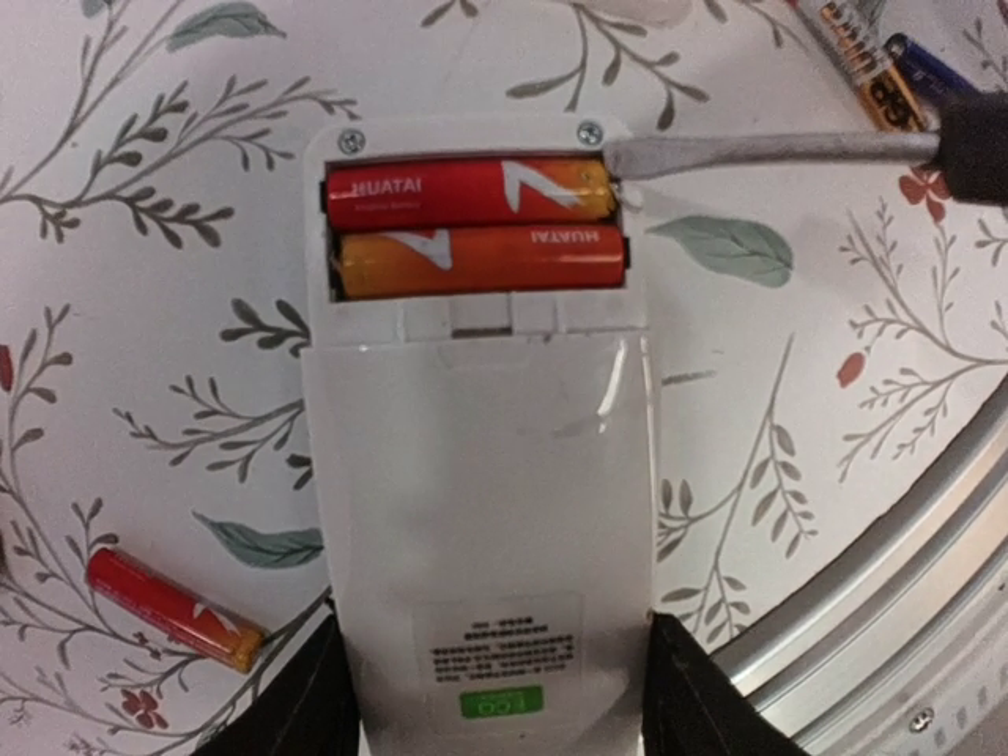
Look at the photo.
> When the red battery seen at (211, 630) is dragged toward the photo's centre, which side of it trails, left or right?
left
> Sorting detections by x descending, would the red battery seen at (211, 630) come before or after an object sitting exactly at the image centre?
after
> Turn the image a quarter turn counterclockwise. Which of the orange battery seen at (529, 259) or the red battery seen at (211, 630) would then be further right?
the red battery
